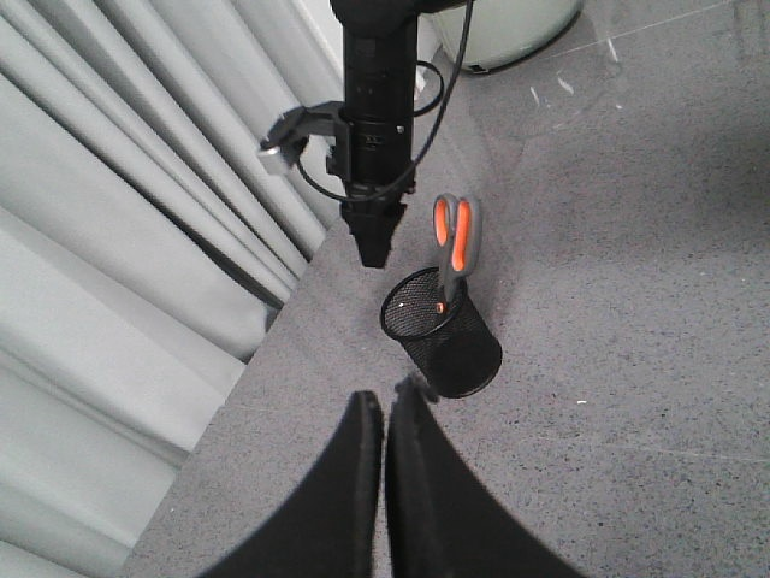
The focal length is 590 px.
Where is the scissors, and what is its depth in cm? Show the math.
Position in the image: (455, 217)
Edges: (439, 254), (478, 254)
Size in pixels = 478 - 439 = 39 px
Physical size ≈ 3.7 cm
Depth = focal length × physical size / size in pixels = 590 × 3.7 / 39 = 56.0 cm
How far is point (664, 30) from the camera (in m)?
0.856
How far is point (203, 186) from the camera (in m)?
0.767
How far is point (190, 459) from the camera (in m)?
0.703
